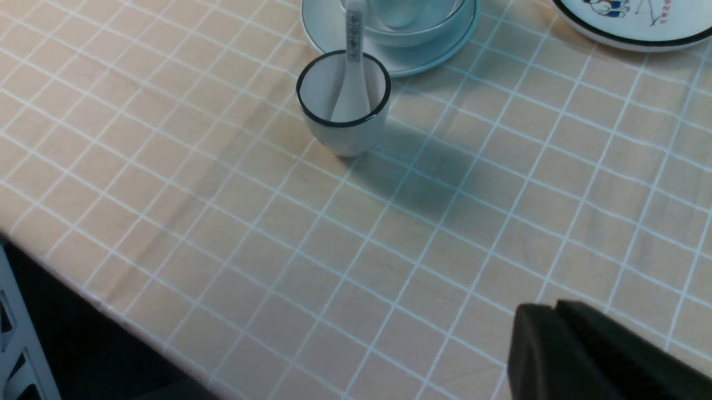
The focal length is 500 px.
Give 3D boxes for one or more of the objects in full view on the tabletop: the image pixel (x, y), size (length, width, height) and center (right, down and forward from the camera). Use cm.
- white cup: [319, 84]; [7.6, 7.3, 7.6]; [-0.7, -7.6, 44.6] cm

